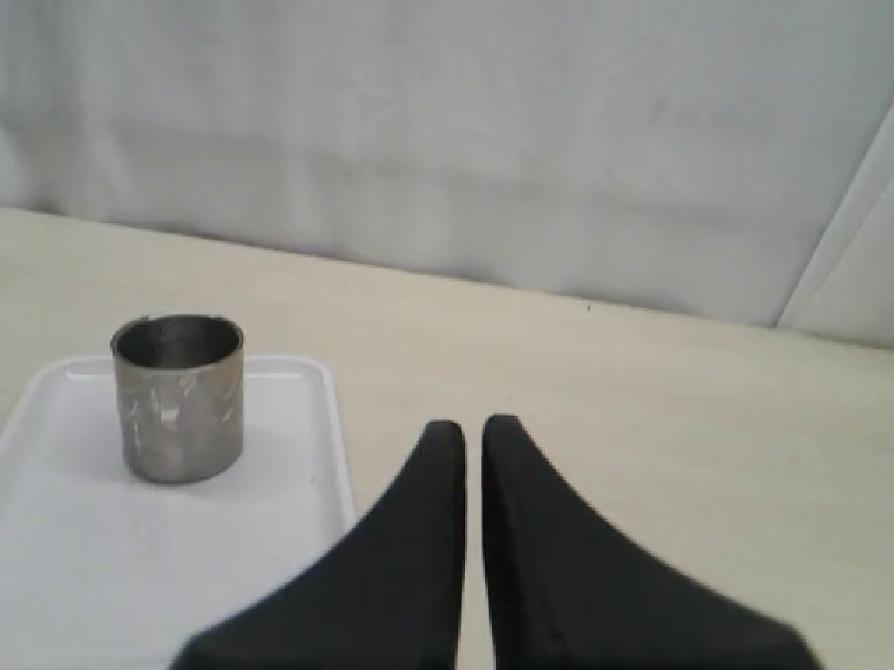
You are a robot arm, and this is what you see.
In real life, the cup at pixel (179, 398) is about 0.104 meters long.
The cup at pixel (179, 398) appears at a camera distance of 0.387 meters.
